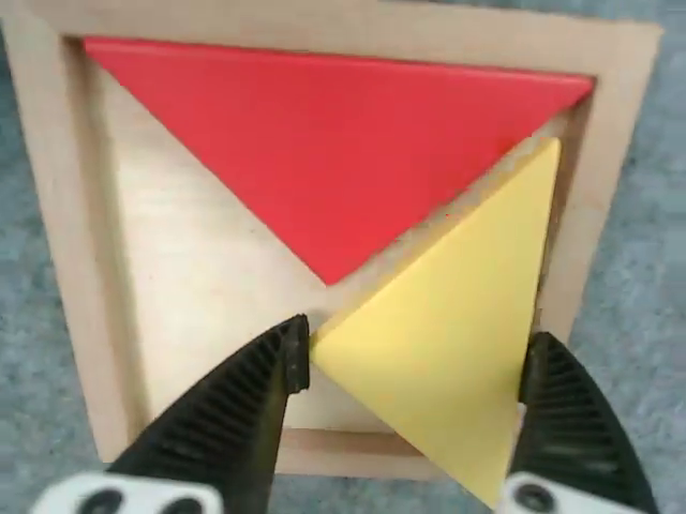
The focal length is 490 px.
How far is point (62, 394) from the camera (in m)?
0.144
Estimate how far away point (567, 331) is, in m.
0.135
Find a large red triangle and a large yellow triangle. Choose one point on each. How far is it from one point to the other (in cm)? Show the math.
Large red triangle: pixel (332, 139), depth ~ 10.8 cm
Large yellow triangle: pixel (450, 321), depth ~ 11.9 cm
Gap in the image plane ~ 5.1 cm
Depth gap = 11.9 - 10.8 = 1.1 cm
Total distance = sqrt(gap in the image plane**2 + depth gap**2) = sqrt(5.1**2 + 1.1**2) = 5.2 cm
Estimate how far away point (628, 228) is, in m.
0.127
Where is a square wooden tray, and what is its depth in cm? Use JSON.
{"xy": [63, 268], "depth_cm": 11.6}
